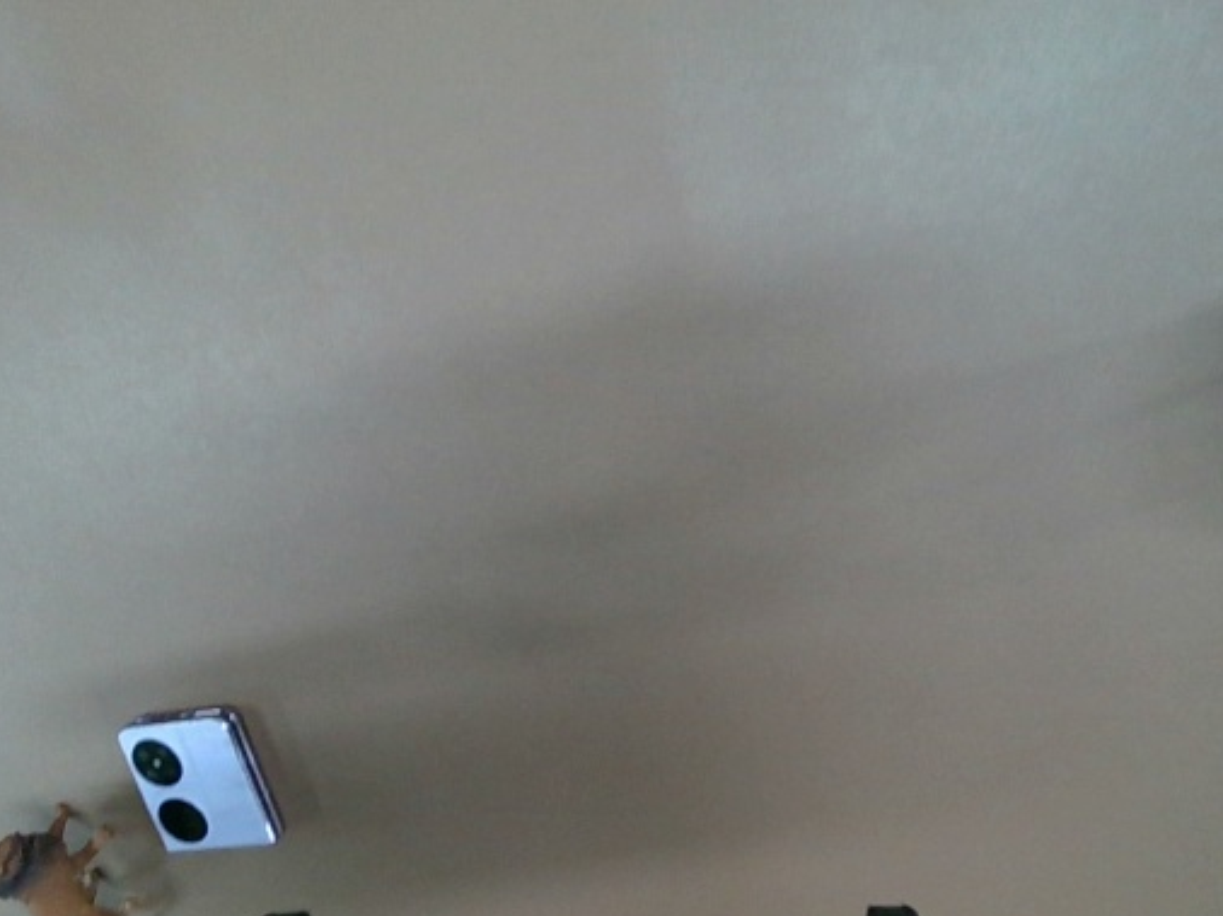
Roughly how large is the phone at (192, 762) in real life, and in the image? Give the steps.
True size: about 8.9 cm
Endpoints: (172, 711), (227, 848)
Size in pixels = sqrt((227 - 172)^2 + (848 - 711)^2) = 148 px
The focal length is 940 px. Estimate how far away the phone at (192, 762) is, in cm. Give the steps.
Depth = focal length * true size / size in pixels = 940 * 8.9 / 148 = 56.5 cm
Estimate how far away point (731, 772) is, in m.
0.491
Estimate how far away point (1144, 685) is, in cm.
43.3
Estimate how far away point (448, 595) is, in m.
0.483
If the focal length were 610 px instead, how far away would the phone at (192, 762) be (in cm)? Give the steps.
Depth = focal length * true size / size in pixels = 610 * 8.9 / 148 = 36.7 cm
